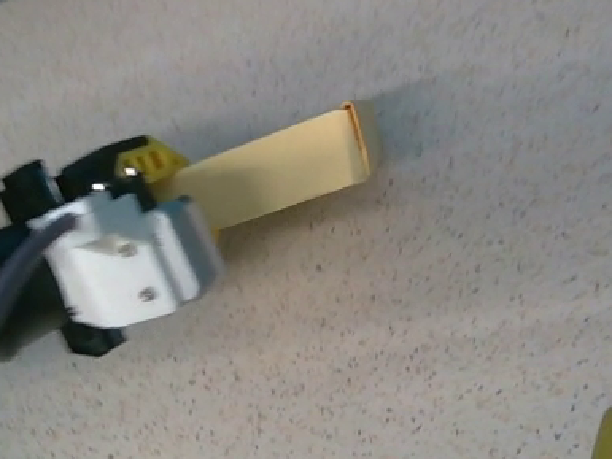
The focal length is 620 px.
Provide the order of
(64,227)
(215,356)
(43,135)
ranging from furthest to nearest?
(43,135) > (215,356) > (64,227)

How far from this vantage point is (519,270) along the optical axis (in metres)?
0.368

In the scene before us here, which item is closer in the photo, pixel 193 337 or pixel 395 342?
pixel 395 342

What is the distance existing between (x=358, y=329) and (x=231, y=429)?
0.099m

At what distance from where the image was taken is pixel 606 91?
1.306 ft

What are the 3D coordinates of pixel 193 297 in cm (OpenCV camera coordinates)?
(-4.6, 2.8, 25.1)

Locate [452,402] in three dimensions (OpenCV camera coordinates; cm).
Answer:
(8.0, 9.5, 35.0)

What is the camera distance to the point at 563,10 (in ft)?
1.424

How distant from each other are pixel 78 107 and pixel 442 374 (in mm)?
397

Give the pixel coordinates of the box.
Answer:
(280, 162)

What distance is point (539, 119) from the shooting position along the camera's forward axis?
0.405m

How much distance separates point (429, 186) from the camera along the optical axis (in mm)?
409

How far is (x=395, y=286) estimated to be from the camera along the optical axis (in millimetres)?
388

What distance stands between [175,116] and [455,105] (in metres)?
0.226

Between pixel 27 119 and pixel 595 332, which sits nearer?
pixel 595 332

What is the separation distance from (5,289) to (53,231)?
0.032 m

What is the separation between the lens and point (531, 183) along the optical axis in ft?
1.273

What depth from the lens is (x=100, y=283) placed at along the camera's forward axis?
25.7cm
